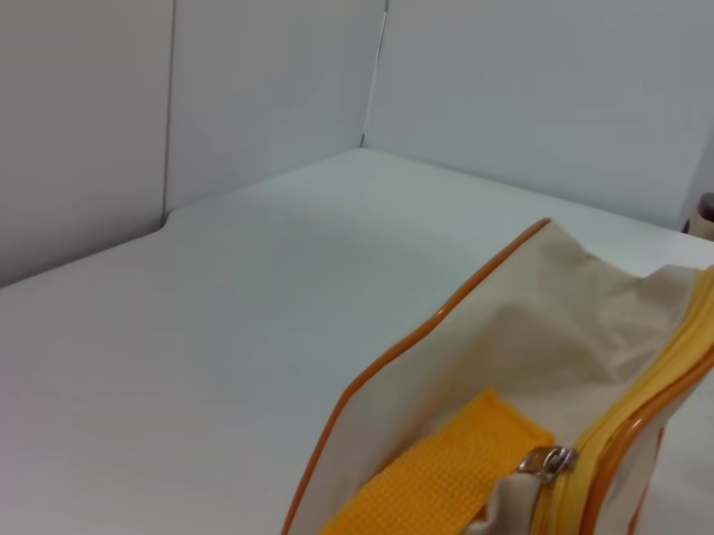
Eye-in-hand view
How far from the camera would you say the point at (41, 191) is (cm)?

Approximately 47.2 cm.

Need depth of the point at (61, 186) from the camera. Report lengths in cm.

Approximately 48.7 cm.

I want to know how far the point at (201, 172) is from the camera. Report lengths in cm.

Approximately 63.8 cm.

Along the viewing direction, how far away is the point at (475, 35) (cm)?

Approximately 85.8 cm.

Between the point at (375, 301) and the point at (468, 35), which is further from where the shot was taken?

The point at (468, 35).

